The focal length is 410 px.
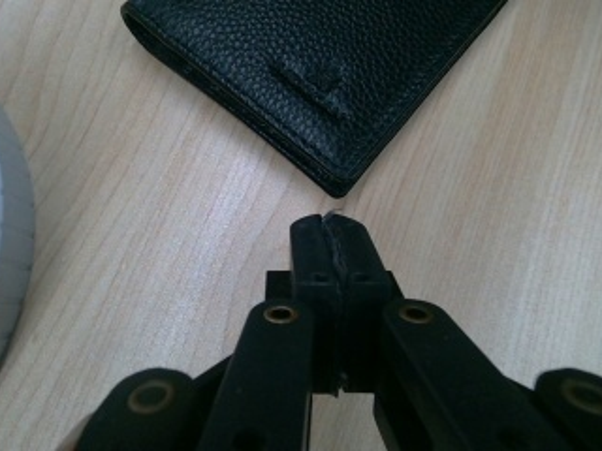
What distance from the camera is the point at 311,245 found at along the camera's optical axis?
9.1 centimetres

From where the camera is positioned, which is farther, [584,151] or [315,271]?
[584,151]

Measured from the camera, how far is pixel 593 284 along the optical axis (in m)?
0.135

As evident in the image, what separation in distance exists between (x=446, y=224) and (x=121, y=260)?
104mm

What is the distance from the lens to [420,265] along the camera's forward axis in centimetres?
13.1

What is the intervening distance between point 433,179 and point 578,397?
3.59 inches

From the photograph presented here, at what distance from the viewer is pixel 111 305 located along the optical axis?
120mm

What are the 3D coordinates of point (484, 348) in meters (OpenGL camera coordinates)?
(0.056, -0.038, -0.127)

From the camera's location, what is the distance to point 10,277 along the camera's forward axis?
0.113 metres

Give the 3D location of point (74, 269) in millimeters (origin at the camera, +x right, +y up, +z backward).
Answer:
(-70, -14, -122)

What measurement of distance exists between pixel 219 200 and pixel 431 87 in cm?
8.0

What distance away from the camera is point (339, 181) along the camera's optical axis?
122 millimetres

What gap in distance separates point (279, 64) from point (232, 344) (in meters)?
0.086

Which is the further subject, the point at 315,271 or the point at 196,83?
the point at 196,83

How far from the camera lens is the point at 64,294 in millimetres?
120

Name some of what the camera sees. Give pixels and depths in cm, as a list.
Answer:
- black leather wallet (326,76): 12.7 cm

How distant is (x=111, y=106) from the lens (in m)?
0.136

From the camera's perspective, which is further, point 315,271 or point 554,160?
point 554,160
